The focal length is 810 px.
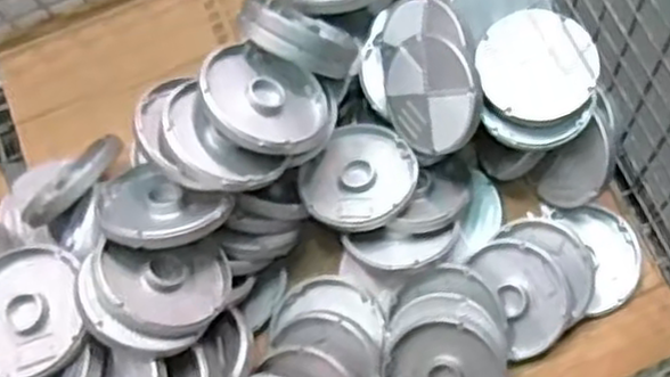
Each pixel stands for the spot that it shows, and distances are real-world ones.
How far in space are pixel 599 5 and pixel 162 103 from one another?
0.479 meters

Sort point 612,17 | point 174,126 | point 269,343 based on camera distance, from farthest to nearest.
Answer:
1. point 269,343
2. point 174,126
3. point 612,17

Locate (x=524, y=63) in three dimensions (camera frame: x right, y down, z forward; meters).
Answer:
(0.215, -0.143, 0.895)

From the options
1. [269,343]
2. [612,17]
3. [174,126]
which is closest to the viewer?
[612,17]

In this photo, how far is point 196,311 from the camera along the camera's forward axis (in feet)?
2.962

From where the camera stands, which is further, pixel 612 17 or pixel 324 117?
pixel 324 117

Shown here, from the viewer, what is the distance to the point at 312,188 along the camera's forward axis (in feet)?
3.193

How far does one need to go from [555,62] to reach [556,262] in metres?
0.233

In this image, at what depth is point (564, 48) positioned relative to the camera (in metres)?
0.890

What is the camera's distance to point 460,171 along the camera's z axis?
0.992 meters

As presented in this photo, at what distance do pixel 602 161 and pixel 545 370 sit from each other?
25.7 cm

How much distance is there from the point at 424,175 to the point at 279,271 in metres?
0.211

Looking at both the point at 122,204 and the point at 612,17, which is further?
the point at 122,204

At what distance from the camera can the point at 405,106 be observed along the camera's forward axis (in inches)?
38.12

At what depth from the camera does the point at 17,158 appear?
1.178 metres

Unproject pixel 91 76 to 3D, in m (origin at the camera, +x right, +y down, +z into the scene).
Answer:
(-0.330, -0.156, 1.189)

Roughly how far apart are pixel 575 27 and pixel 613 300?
341 millimetres

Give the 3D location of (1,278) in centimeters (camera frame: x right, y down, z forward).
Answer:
(-34.7, 9.4, 93.5)

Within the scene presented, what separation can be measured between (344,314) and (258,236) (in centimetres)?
13.8

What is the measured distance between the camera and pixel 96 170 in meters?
1.034

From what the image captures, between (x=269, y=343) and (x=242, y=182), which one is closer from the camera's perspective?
(x=242, y=182)

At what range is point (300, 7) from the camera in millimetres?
1064

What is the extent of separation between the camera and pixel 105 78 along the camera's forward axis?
1.185 m
